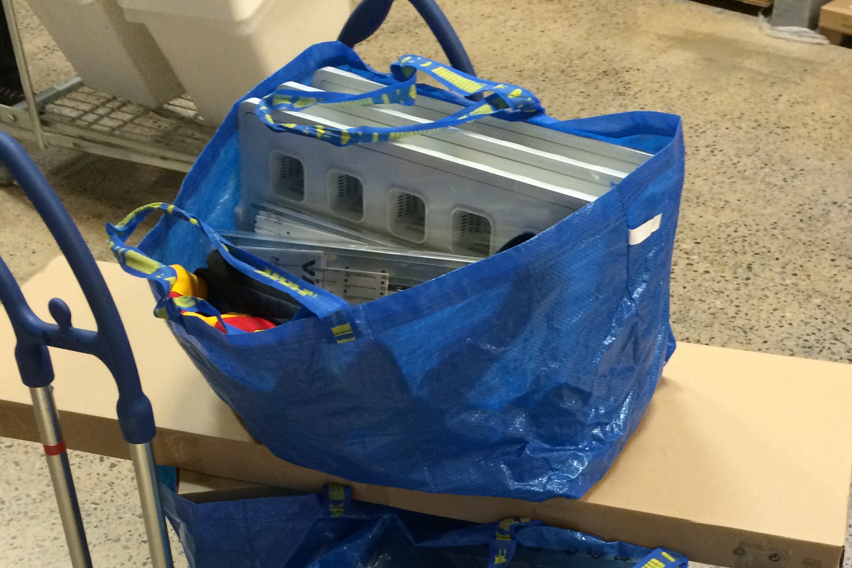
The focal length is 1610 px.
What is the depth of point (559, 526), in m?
1.782
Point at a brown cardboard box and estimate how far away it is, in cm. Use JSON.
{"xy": [662, 486], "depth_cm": 177.3}
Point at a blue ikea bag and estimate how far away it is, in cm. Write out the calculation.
Position in the image: (452, 335)
Opposite edges: (161, 310), (668, 323)
Size in pixels = sqrt((668 - 161)^2 + (323 - 310)^2) = 507 px
Real size ≈ 51.4 cm
Depth = focal length * real size / size in pixels = 1610 * 51.4 / 507 = 163.2 cm
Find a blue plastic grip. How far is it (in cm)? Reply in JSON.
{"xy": [58, 310], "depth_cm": 153.0}
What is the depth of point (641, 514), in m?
1.743
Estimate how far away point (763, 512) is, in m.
1.744
